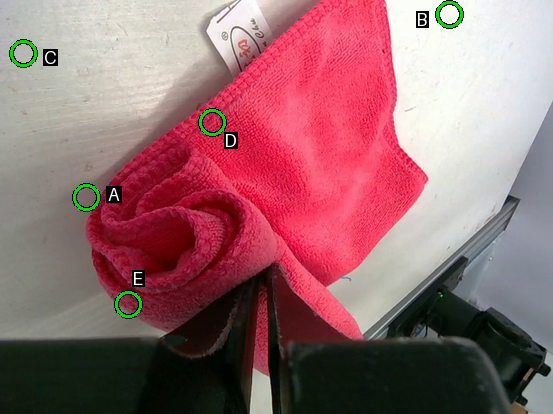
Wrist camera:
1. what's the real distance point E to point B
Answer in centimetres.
About 23.8 cm
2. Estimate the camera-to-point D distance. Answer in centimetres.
About 12.1 cm
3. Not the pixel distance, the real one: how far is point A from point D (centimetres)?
About 5.0 cm
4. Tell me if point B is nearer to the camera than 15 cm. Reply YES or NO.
NO
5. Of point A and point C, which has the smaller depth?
Point C
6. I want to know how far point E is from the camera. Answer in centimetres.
About 11.0 cm
